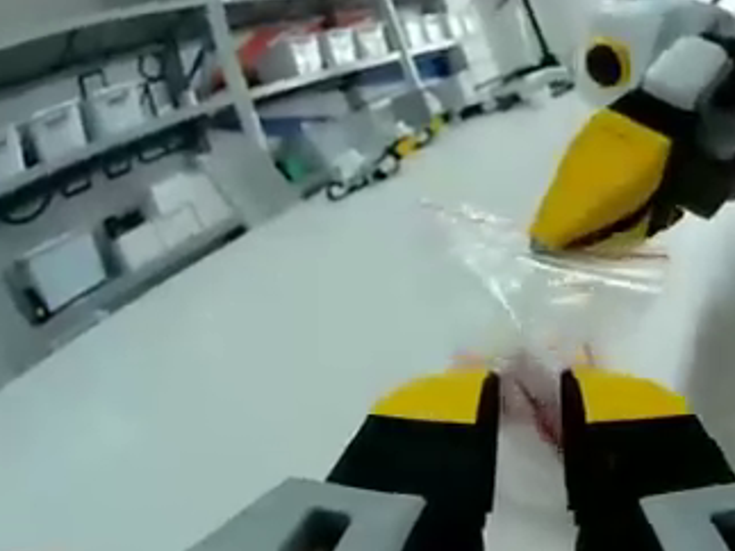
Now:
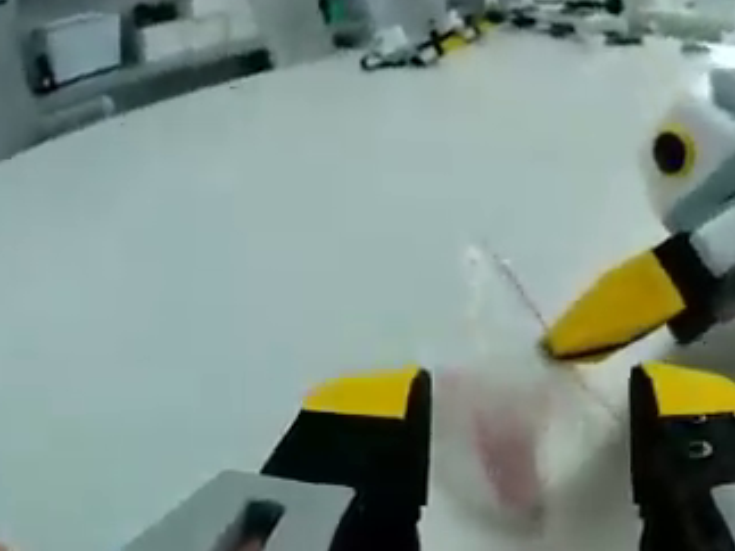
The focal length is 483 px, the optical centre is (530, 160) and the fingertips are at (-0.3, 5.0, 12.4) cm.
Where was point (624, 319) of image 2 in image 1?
[616, 177]
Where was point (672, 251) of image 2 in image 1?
[631, 104]
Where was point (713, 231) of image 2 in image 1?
[662, 69]
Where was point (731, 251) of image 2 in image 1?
[692, 81]
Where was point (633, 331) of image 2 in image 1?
[638, 192]
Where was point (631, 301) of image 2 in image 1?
[612, 155]
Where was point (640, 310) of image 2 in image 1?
[628, 161]
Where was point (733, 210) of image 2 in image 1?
[675, 47]
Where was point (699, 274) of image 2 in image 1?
[670, 114]
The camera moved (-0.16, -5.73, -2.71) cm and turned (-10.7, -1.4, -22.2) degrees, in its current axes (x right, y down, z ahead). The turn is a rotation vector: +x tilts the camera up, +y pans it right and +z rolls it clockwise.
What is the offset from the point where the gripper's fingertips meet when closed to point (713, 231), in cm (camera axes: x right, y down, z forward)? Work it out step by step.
In image 1: (662, 69)
Lens distortion: small
Corrected for the turn = (662, 69) rotated by (10.7, 1.4, 22.2) degrees = (724, 36)
Disparity in y = 36 - 231 = -195 px
Pixels from centre = 36 - 160 = -124 px
Depth = (focal length * move down - pixels from centre * move ahead) / disparity = (483 * (-5.73) - (-124) * (-2.71)) / (-195) = (-2767.59 - 336.04) / (-195) = -3103.63 / (-195) = 15.9 cm
Right of the camera ~ 6.4 cm
Down from the camera ~ 2.5 cm
Offset = (right, down, depth) - fingertips = (6.4, 2.5, 15.9) - (-0.3, 5.0, 12.4) = (6.7, -2.5, 3.5) cm
Would closing now pinch that exact spot? no
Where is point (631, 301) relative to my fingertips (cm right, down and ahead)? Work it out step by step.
In image 1: (612, 155)
Lens distortion: small
Corrected for the turn = (612, 155) rotated by (10.7, 1.4, 22.2) degrees = (638, 100)
Disparity in y = 100 - 301 = -201 px
Pixels from centre = 100 - 160 = -60 px
Depth = (focal length * move down - pixels from centre * move ahead) / disparity = (483 * (-5.73) - (-60) * (-2.71)) / (-201) = (-2767.59 - 162.6) / (-201) = -2930.19 / (-201) = 14.6 cm
Right of the camera ~ 3.2 cm
Down from the camera ~ 4.5 cm
Offset = (right, down, depth) - fingertips = (3.2, 4.5, 14.6) - (-0.3, 5.0, 12.4) = (3.5, -0.5, 2.2) cm
Would closing now pinch that exact spot? no
